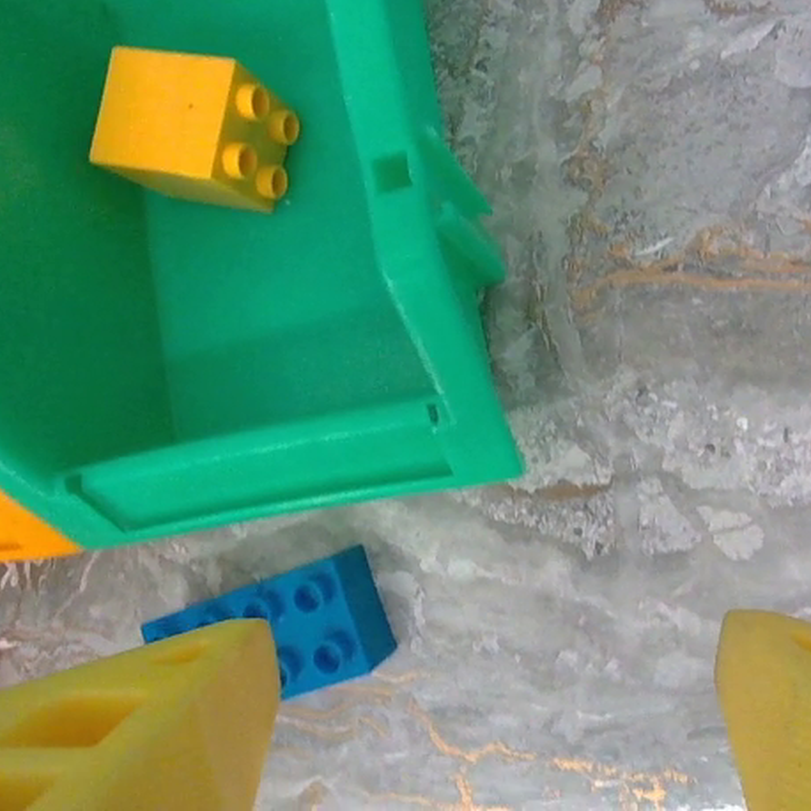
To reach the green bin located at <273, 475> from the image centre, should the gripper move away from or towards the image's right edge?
away from
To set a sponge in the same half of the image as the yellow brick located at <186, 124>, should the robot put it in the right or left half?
left
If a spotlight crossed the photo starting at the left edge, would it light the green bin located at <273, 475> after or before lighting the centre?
before
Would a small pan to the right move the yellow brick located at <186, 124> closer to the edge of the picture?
yes
